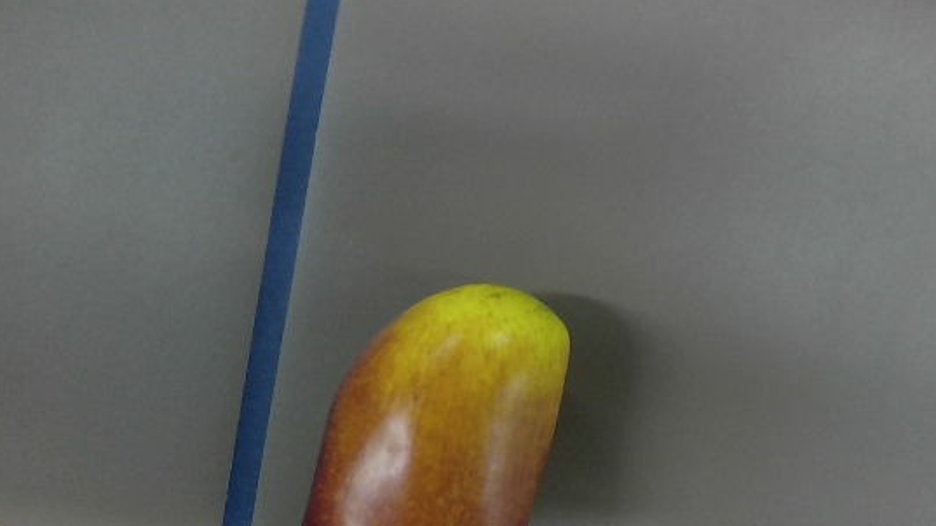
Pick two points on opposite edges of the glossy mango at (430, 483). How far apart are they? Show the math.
Real span ~ 5.8 cm
Edges: (319, 454), (531, 511)
Apparent span = sqrt((531 - 319)**2 + (511 - 454)**2) = 220 px
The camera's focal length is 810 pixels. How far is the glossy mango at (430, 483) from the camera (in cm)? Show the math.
Distance = focal length * real span / apparent span = 810 * 5.8 / 220 = 21.4 cm
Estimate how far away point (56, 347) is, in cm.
26.5
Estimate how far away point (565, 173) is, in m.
0.24
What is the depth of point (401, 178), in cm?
24.5
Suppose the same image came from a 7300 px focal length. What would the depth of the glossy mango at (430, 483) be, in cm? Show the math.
Distance = focal length * real span / apparent span = 7300 * 5.8 / 220 = 192.5 cm
